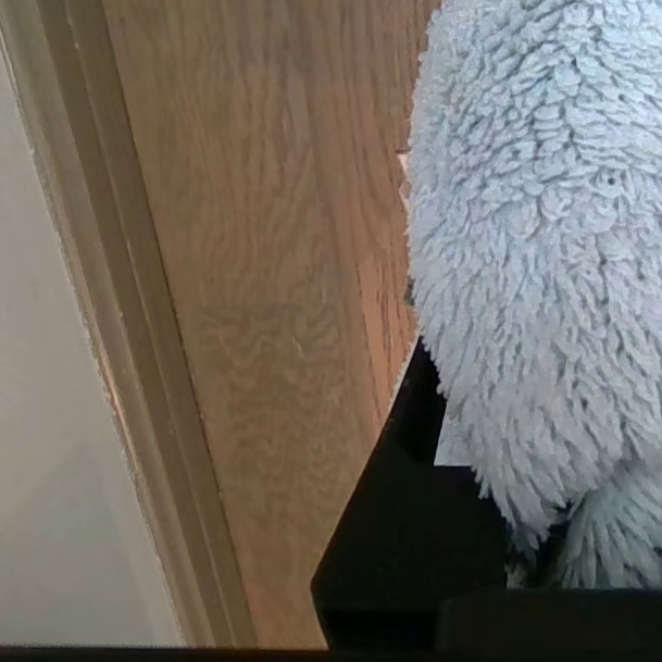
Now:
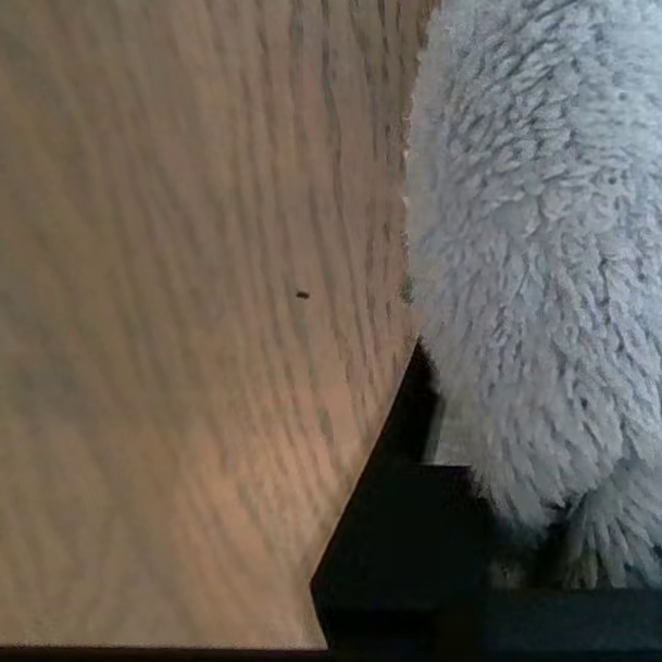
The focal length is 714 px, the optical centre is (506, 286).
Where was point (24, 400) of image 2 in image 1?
[286, 73]
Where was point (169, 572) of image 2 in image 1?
[336, 209]
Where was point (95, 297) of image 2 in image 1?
[332, 8]
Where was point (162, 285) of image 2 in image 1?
[364, 1]
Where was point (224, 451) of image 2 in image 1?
[379, 114]
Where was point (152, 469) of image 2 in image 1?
[340, 125]
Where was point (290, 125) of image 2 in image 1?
out of view
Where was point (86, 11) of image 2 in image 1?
out of view
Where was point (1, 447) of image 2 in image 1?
[268, 104]
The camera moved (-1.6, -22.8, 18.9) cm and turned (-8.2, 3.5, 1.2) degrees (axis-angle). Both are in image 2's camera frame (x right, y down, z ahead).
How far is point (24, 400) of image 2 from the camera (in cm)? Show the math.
Same point in image 1: (286, 73)
Lens distortion: small
With the camera's turn undone = (286, 73) rotated by (8.2, -3.5, -1.2) degrees = (217, -45)
Disparity in y = -45 - 400 = -445 px
Pixels from centre = -45 - 286 = -331 px
Depth = (focal length * move down - pixels from centre * move ahead) / disparity = (714 * (-22.8) - (-331) * 18.9) / (-445) = (-16279.2 - (-6255.9)) / (-445) = -10023.3 / (-445) = 22.5 cm
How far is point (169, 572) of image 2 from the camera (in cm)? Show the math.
Same point in image 1: (336, 209)
Lens distortion: small
With the camera's turn undone = (336, 209) rotated by (8.2, -3.5, -1.2) degrees = (281, 105)
Disparity in y = 105 - 572 = -467 px
Pixels from centre = 105 - 286 = -181 px
Depth = (focal length * move down - pixels from centre * move ahead) / disparity = (714 * (-22.8) - (-181) * 18.9) / (-467) = (-16279.2 - (-3420.9)) / (-467) = -12858.3 / (-467) = 27.5 cm
